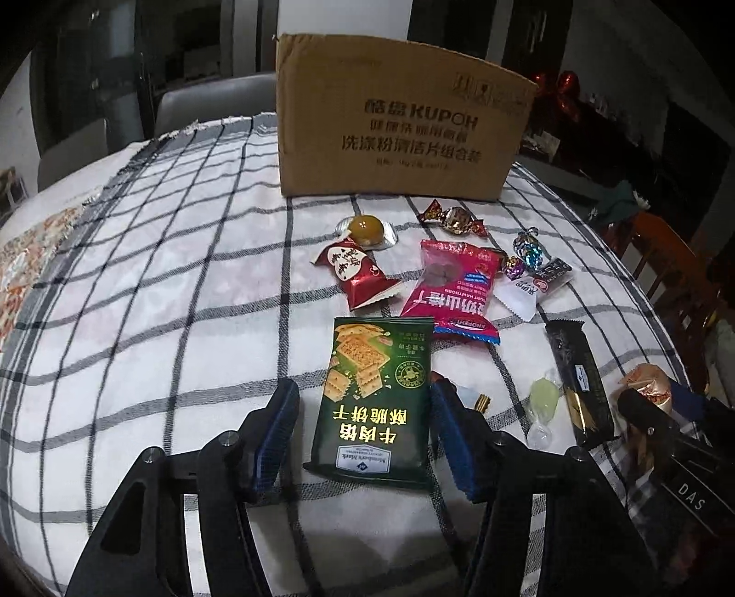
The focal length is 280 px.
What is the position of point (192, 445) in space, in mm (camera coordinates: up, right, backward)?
(-62, -80, -104)

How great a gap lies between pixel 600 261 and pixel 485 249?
19.2cm

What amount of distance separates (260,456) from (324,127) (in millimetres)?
222

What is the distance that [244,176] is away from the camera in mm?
269

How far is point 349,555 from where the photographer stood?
8.4 cm

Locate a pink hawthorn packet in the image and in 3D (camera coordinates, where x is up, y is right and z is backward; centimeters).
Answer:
[452, 289], at (1.3, 5.0, -15.5)

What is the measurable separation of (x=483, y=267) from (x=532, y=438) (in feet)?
0.349

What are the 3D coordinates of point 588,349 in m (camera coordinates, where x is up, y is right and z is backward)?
(-0.026, 0.156, -0.149)

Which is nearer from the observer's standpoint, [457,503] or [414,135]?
[457,503]

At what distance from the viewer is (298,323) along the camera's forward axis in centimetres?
15.4

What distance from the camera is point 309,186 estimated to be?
9.13 inches

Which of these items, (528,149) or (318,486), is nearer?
(318,486)

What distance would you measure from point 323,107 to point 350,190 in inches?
3.36

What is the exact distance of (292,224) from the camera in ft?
0.698

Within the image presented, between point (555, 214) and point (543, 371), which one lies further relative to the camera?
point (555, 214)

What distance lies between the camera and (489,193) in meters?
0.268

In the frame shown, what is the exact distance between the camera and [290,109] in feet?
0.556

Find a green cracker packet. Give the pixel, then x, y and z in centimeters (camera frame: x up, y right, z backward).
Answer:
(367, 399), at (-3.6, 0.1, -11.4)

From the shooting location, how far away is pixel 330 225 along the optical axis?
215 millimetres

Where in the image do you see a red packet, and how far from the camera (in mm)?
[358,275], 158 mm

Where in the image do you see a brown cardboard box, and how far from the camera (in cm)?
(395,133), 20.2 cm

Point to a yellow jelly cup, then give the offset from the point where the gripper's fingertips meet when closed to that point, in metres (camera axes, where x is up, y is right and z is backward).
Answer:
[365,229], offset (0.094, 0.001, -0.066)
